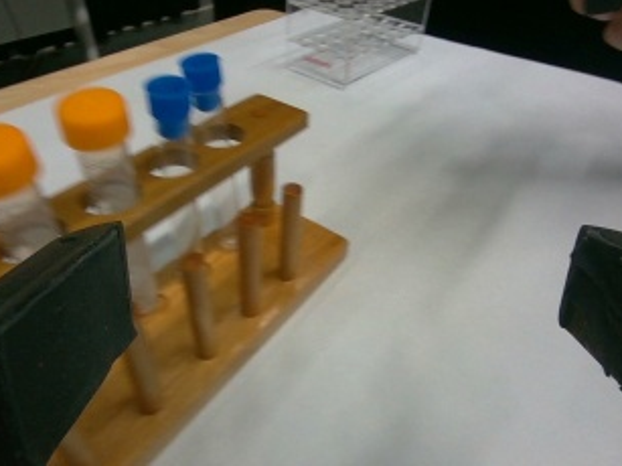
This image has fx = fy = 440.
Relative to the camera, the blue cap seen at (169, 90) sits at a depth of 0.155 m.
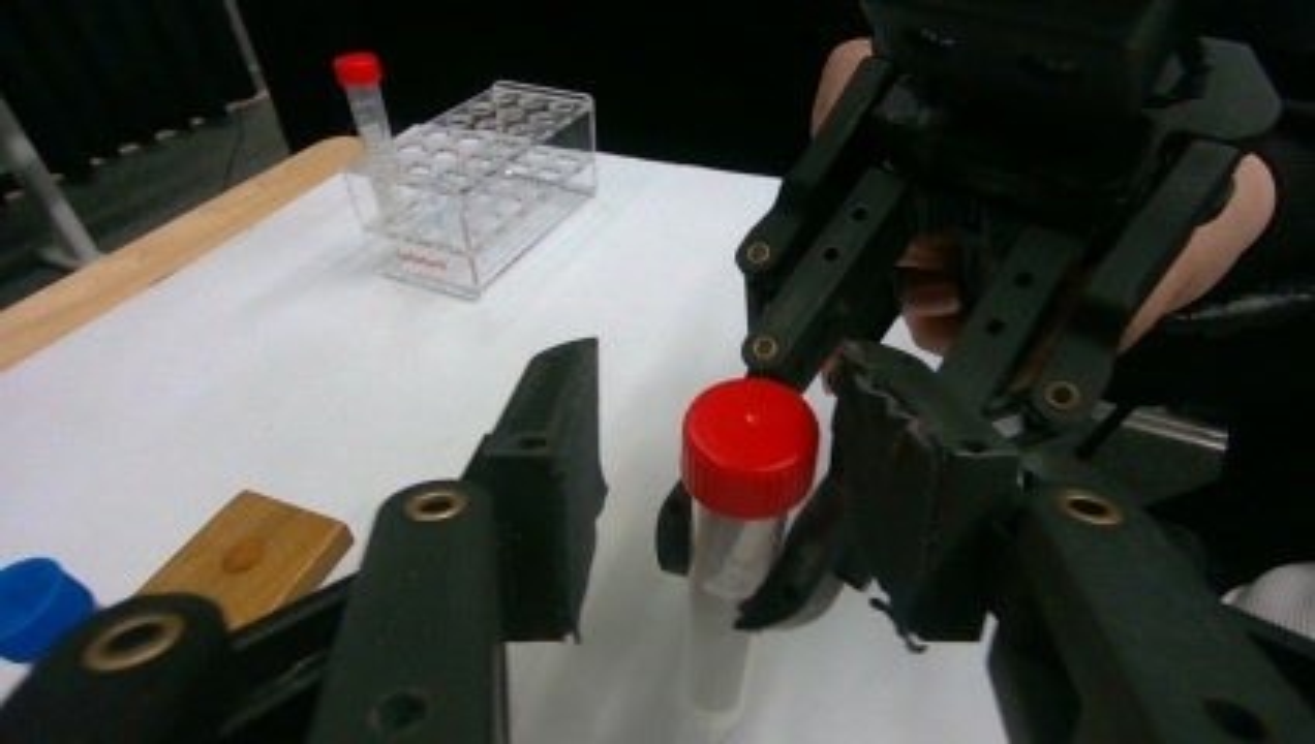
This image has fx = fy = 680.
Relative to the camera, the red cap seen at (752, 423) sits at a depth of 0.103 m.
